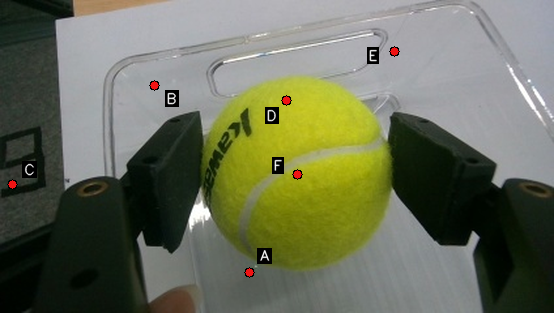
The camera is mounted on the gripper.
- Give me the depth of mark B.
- Roughly 12.6 centimetres
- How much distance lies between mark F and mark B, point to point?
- Roughly 9.1 centimetres
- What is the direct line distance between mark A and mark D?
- Roughly 11.2 centimetres
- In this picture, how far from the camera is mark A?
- Roughly 15.3 centimetres
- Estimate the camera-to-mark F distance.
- Roughly 6.6 centimetres
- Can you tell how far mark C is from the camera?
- Roughly 83.8 centimetres
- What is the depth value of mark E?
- Roughly 20.6 centimetres
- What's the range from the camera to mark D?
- Roughly 7.3 centimetres
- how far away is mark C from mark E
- Roughly 109.0 centimetres
